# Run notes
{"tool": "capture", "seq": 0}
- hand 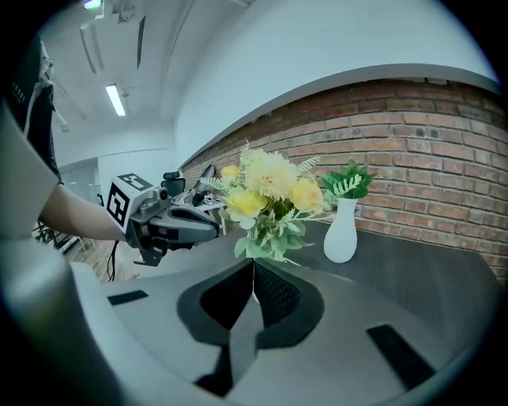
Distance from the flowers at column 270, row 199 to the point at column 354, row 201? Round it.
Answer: I get 29 cm.
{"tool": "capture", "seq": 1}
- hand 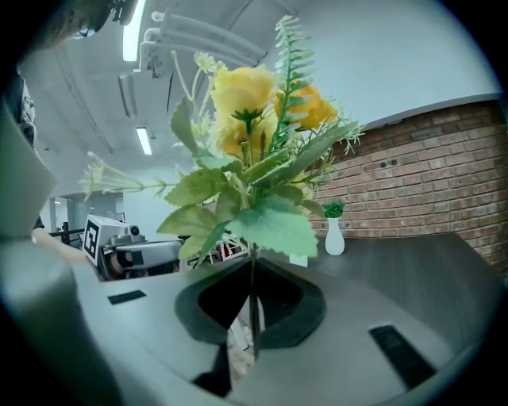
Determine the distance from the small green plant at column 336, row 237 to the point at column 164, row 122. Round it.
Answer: approx 346 cm
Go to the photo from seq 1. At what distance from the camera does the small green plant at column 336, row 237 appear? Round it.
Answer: It's about 55 cm away.
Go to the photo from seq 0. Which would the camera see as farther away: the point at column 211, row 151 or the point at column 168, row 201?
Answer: My answer is the point at column 211, row 151.
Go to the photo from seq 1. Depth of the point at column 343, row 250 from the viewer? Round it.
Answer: Depth: 53 cm.
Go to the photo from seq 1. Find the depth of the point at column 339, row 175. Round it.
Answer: Somewhere near 73 cm.
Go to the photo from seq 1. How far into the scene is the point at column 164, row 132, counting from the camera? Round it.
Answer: About 232 cm from the camera.
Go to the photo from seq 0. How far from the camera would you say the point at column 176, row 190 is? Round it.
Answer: Its depth is about 209 cm.
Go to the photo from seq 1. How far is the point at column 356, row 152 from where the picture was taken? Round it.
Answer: It's roughly 61 cm from the lens.
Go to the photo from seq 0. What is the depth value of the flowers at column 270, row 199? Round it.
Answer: Approximately 14 cm.
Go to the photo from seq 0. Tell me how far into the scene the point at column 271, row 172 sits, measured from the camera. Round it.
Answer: 13 cm or so.
